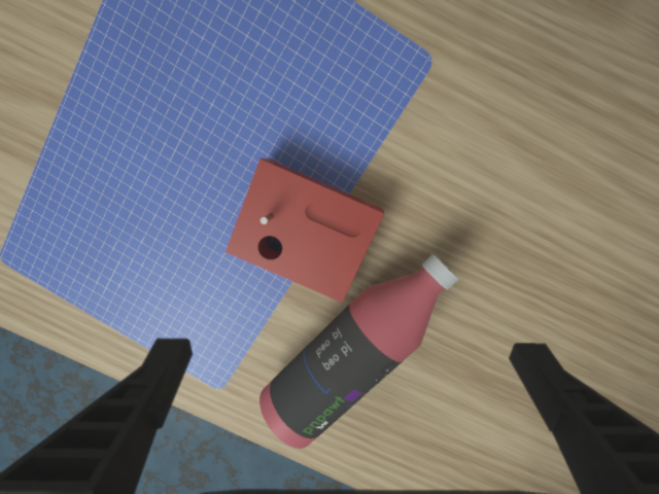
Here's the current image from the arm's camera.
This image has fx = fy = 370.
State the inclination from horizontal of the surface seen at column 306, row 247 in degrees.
0 deg.

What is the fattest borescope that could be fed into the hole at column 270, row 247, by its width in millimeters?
22 mm.

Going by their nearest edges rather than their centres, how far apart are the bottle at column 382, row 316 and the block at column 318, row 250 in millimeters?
6 mm.

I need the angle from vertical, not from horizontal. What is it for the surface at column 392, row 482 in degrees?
90 deg.

